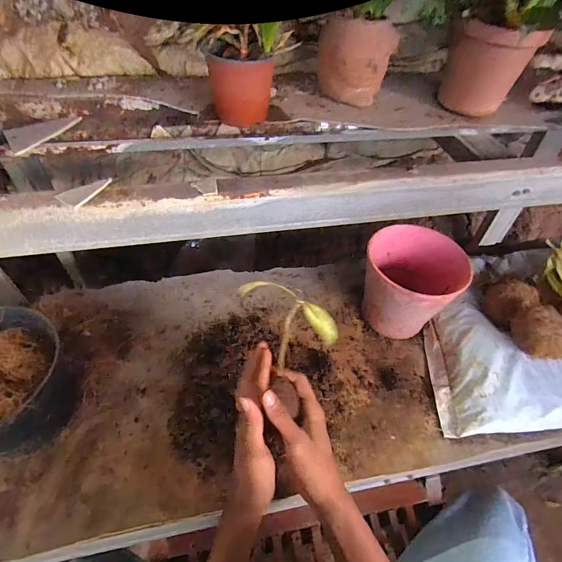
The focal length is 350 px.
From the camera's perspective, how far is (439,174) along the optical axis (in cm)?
50.6

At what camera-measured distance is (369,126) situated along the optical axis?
23.99 inches

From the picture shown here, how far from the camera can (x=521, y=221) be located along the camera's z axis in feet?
4.275

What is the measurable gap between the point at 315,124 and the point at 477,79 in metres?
0.300

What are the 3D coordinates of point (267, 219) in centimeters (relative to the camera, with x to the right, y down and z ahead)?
(-1.9, -8.8, 50.4)

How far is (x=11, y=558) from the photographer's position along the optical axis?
38.7cm

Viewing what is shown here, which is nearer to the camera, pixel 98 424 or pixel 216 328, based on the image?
pixel 98 424

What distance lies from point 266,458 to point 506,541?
1.541ft

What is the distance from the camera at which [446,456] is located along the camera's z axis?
495mm

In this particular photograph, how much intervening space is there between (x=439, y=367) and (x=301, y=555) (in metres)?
0.363

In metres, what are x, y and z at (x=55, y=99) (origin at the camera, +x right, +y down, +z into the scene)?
(-0.394, -0.316, 0.608)

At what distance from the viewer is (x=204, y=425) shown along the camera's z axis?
487mm

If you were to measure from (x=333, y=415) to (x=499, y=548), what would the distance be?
0.324 meters

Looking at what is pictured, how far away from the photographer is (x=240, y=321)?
0.596 metres

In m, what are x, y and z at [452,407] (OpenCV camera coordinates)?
(0.257, 0.189, 0.523)

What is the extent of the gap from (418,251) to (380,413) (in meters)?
0.275

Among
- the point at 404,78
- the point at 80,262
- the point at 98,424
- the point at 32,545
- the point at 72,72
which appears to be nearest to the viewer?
the point at 32,545

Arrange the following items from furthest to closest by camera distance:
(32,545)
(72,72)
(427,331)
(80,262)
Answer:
1. (80,262)
2. (72,72)
3. (427,331)
4. (32,545)

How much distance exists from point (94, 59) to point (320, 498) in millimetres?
833

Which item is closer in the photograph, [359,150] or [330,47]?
[330,47]

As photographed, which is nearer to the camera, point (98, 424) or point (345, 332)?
point (98, 424)

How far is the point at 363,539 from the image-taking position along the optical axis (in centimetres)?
33.7

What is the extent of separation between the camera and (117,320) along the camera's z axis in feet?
1.924
